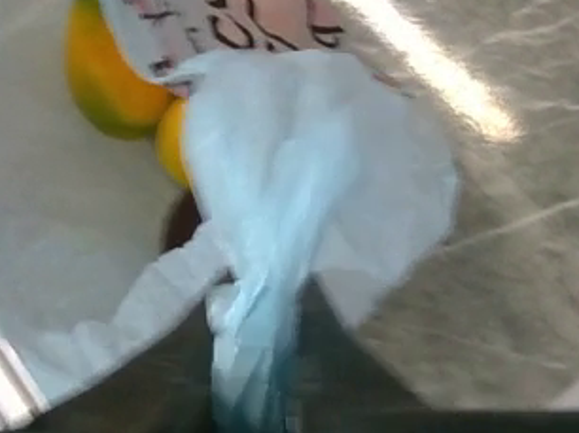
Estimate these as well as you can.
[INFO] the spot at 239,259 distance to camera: 13 cm.
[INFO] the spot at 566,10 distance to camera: 42 cm.
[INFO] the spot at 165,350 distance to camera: 10 cm.
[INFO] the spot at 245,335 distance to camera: 11 cm.
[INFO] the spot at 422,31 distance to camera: 45 cm.
